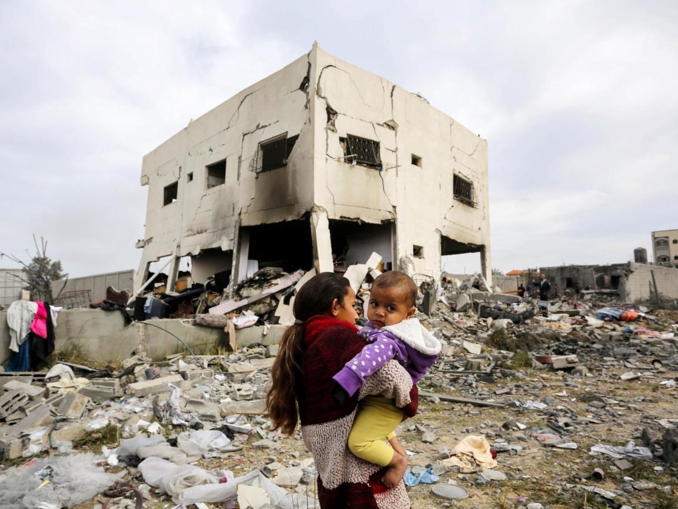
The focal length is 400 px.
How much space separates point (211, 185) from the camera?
43.2 feet

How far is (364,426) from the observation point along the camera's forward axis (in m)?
1.33

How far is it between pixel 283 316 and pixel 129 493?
6651 mm

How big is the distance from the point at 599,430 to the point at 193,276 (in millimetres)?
12454

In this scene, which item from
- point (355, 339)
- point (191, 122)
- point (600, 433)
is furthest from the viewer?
point (191, 122)

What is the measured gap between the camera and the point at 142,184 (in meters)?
16.6

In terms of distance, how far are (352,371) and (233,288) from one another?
1024 centimetres

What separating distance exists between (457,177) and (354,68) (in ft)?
18.0

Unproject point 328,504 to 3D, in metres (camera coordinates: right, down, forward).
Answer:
(-0.04, 0.85, 1.37)

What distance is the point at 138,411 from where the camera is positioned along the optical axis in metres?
4.78

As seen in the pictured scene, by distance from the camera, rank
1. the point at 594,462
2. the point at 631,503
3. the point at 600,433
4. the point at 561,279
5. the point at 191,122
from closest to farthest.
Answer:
the point at 631,503 → the point at 594,462 → the point at 600,433 → the point at 191,122 → the point at 561,279

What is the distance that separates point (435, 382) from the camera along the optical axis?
21.0ft

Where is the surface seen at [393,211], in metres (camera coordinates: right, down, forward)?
(1.49, -1.20, 11.12)

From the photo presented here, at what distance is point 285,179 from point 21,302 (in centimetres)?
610

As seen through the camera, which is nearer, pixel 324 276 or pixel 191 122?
pixel 324 276

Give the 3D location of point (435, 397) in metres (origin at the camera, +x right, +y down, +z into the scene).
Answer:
(1.32, 1.96, 5.55)

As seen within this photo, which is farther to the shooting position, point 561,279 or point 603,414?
point 561,279

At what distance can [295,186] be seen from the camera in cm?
1009

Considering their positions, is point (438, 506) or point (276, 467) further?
point (276, 467)

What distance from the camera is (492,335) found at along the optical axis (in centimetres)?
919

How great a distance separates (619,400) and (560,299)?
44.5ft

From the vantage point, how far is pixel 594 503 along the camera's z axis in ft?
8.82

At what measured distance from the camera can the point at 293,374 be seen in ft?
4.62
